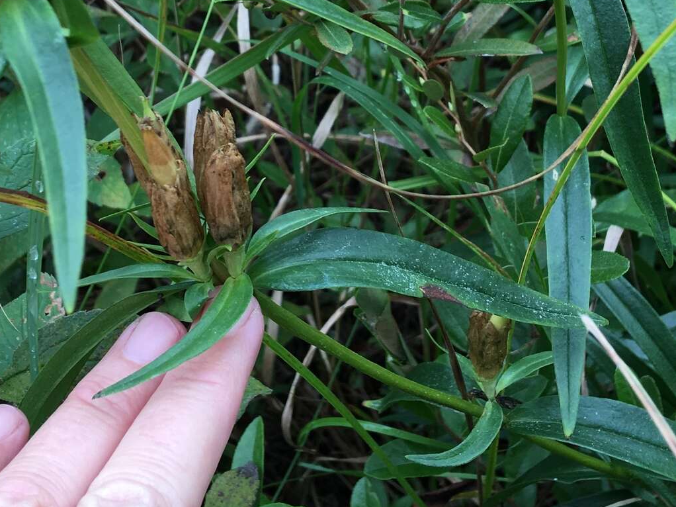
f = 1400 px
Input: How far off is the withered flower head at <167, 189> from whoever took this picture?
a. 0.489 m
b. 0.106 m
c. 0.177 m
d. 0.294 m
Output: d
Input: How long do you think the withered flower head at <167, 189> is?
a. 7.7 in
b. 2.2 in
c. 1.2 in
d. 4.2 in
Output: c
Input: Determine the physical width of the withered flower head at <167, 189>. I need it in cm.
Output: 0.9 cm
